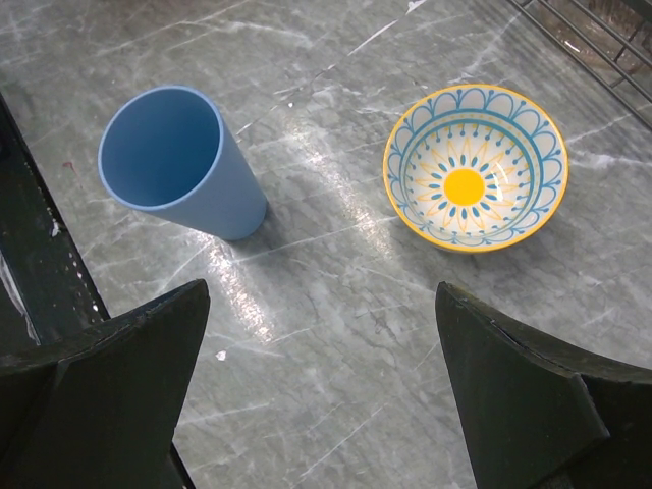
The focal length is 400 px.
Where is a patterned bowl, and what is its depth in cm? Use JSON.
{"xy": [476, 160], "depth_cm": 31.8}
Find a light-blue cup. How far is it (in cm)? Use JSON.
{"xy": [173, 163], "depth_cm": 32.1}
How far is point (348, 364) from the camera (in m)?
0.327
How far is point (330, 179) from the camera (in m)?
0.369
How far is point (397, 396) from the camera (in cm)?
31.5
